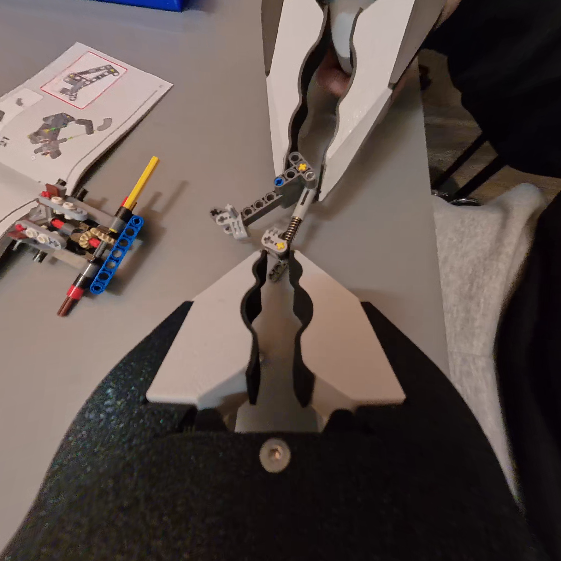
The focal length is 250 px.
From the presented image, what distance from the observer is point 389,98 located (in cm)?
13.5

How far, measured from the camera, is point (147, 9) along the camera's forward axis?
9.85 inches

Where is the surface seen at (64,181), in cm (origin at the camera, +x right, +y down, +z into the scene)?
(-15.0, -6.9, 17.4)

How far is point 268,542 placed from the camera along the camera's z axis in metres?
0.040

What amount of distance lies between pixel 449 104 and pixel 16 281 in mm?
1731

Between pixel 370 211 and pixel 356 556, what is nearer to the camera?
pixel 356 556

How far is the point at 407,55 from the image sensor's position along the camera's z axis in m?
0.126

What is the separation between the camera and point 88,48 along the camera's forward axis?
231 millimetres

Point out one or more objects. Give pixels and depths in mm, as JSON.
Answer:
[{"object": "small dark L-piece", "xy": [278, 269], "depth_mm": 176}, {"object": "open instruction booklet", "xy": [59, 108], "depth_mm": 206}, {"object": "grey table", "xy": [216, 85], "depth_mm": 227}]

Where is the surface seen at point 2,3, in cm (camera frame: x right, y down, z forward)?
(-26.8, -26.7, 24.1)

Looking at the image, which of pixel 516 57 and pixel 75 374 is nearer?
pixel 75 374

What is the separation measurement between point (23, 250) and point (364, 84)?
241 mm

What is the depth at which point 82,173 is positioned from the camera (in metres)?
0.188

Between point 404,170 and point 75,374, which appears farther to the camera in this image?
point 404,170

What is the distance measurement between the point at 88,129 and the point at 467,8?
0.297 m

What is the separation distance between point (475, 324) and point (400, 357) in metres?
0.208

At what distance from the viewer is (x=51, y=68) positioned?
0.220m

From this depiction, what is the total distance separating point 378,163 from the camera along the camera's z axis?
213mm
